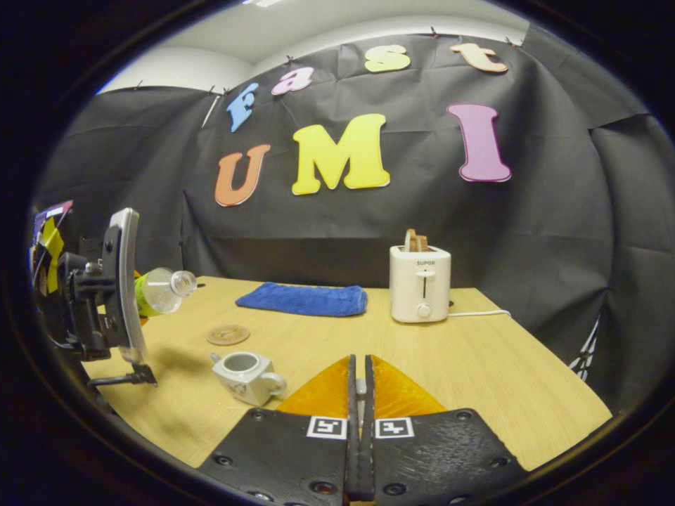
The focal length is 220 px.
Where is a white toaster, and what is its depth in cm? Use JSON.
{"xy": [420, 283], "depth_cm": 43.5}
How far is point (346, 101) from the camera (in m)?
0.655
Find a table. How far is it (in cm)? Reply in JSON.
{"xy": [474, 365], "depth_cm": 27.1}
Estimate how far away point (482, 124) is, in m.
0.479
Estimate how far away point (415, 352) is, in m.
0.335
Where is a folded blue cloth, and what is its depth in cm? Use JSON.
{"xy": [302, 299], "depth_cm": 57.6}
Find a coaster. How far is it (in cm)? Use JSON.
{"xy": [228, 334], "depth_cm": 36.0}
